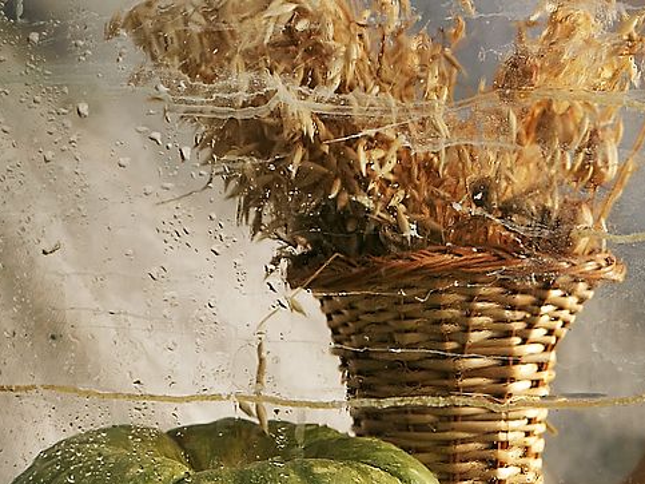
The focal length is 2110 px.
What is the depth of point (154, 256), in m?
1.130
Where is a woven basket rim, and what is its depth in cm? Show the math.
Pixel: (445, 270)
Endpoints: (287, 273), (624, 265)
Span in the image = sqrt((624 - 287)**2 + (273 - 265)**2) = 337 px
Actual span ~ 18.0 cm
Depth = focal length * actual span / span in the image = 2110 * 18.0 / 337 = 112.7 cm
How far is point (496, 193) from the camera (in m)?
1.124
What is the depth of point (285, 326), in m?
1.136
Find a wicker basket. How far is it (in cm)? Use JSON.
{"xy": [461, 392], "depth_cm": 114.2}
